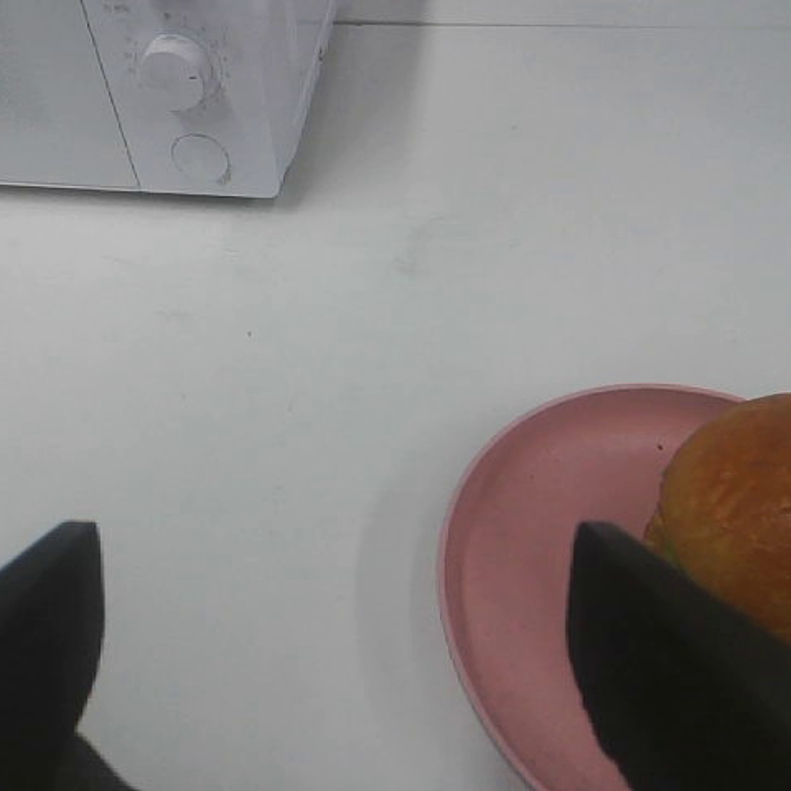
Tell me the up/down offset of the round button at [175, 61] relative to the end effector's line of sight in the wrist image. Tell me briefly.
Around 2.6 in up, I think.

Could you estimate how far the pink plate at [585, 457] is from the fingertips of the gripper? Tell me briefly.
Approximately 11.5 in.

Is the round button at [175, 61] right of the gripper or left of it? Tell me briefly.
Left, I think.

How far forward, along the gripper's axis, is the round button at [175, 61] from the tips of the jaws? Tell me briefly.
Still 14.5 in.

